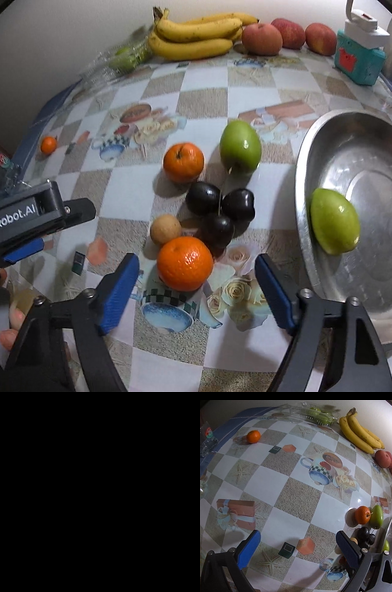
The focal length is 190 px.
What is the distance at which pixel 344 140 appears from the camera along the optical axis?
14.1 cm

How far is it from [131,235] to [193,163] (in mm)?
88

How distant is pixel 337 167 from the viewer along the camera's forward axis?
14.1cm

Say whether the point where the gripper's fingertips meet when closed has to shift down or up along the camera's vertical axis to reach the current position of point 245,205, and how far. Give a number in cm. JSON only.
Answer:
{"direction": "up", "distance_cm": 3.8}

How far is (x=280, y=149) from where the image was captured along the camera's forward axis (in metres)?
0.165

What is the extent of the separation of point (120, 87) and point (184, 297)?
36.0 cm

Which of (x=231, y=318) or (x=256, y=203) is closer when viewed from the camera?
(x=231, y=318)

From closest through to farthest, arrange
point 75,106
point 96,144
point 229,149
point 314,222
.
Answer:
point 314,222, point 229,149, point 96,144, point 75,106

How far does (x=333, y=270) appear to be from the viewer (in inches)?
4.32

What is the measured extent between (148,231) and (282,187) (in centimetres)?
12.7

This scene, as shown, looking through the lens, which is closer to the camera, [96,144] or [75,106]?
[96,144]

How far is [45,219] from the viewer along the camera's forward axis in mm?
67

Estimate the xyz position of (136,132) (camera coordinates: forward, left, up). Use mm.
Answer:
(220, 77, 82)

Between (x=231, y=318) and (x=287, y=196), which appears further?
(x=287, y=196)

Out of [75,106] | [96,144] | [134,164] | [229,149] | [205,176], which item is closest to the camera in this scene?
[229,149]

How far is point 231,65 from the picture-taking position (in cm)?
23.7

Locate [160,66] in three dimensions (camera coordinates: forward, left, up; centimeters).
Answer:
(29.1, 6.9, 25.2)

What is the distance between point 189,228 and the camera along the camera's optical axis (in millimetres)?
156

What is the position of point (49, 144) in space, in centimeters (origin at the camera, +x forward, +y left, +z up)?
(26.2, 27.9, 10.4)

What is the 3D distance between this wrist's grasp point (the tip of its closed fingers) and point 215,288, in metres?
0.031

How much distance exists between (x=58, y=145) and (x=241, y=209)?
0.359 meters

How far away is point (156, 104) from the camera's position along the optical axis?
9.31 inches

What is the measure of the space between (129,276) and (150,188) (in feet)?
0.349

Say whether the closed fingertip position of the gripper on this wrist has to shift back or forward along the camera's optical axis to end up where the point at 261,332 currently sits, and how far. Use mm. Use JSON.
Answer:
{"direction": "back", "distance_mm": 20}

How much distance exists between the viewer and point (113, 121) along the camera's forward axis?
249 millimetres

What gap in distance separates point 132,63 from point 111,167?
0.862 ft

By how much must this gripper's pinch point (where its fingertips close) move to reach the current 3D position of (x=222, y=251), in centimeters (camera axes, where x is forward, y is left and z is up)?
(1.5, -2.0, 0.1)
